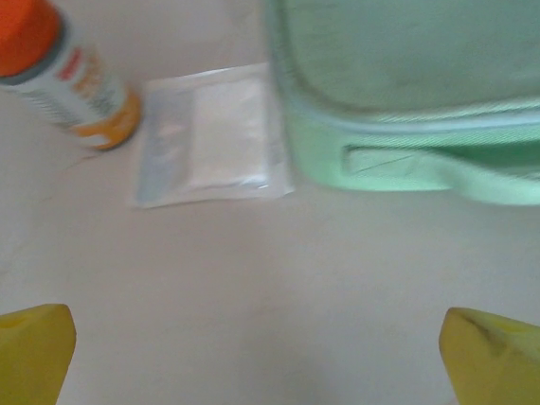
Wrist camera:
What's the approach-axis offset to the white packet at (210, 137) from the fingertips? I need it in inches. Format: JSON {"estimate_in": 6.6}
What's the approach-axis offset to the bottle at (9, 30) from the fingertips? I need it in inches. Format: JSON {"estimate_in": 4.4}
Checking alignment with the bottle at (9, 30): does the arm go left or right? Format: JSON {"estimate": "left"}
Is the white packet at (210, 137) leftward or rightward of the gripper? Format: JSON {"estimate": "left"}
